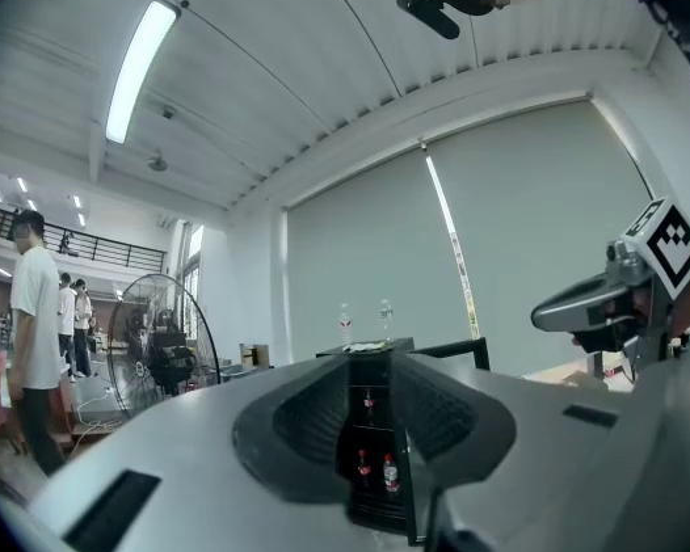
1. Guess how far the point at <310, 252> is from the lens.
7.2 feet.
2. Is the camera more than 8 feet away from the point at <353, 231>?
No.
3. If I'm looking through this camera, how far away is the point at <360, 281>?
5.8 feet.
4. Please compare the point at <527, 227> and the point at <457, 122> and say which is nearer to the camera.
The point at <527, 227>.
